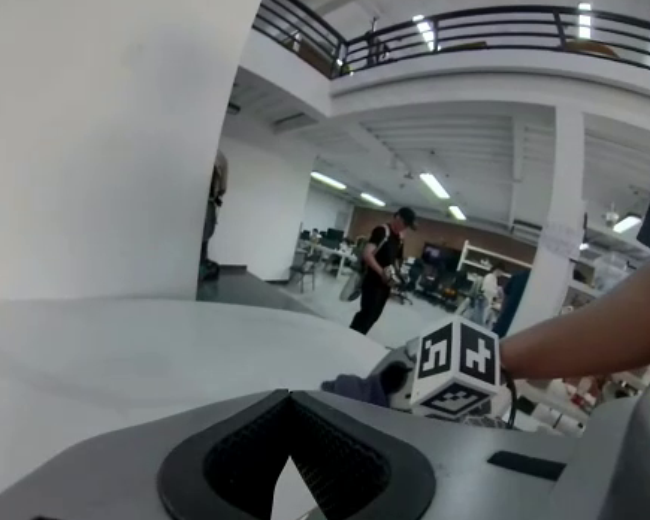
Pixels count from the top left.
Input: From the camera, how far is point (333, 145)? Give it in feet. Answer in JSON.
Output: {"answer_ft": 13.0}
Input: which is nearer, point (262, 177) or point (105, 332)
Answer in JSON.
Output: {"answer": "point (105, 332)"}
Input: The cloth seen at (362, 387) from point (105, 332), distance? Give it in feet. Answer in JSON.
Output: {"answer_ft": 1.4}
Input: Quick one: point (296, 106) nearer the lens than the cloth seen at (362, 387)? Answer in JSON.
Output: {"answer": false}
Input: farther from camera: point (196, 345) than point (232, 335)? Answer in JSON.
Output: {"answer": false}
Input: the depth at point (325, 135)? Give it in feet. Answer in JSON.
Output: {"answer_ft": 11.9}
